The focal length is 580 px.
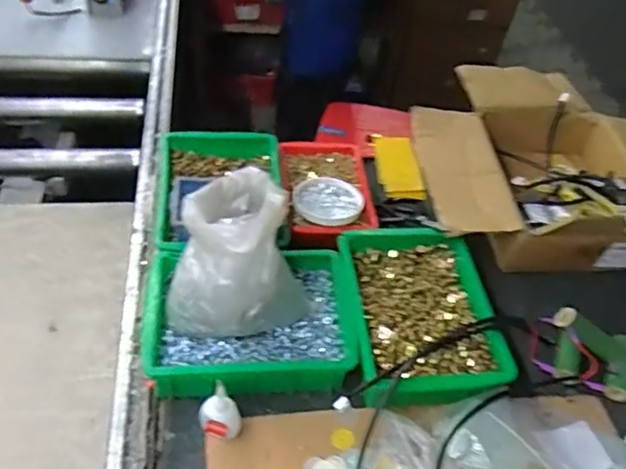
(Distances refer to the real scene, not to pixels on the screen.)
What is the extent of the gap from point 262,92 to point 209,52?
237 millimetres

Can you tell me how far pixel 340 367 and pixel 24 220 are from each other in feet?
1.665

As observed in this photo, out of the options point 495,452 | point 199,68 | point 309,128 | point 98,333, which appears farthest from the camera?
point 199,68

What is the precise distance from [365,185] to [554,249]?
0.968 feet

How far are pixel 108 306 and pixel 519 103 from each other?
2.466 ft

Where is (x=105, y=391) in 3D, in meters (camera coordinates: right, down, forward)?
(-0.250, 0.189, 0.699)

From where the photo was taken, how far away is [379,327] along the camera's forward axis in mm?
727

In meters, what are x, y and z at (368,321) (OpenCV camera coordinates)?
(0.070, 0.109, 0.729)

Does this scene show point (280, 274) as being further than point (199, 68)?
No

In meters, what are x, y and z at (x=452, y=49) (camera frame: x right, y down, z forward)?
(0.494, -0.654, 2.055)

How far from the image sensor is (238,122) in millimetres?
2233

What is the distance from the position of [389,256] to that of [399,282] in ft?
0.146

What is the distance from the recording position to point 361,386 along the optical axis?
2.139 feet

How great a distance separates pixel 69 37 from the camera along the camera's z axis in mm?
1246

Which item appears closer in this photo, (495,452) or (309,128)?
(495,452)

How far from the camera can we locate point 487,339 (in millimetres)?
720

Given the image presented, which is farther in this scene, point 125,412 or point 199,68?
point 199,68

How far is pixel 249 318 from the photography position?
2.172 feet

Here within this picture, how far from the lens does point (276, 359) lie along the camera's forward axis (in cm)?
69.6

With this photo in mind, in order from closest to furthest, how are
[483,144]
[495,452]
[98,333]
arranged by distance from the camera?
1. [495,452]
2. [98,333]
3. [483,144]

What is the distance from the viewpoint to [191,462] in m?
0.627

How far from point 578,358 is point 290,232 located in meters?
0.409

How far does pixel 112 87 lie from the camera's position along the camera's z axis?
1305 mm
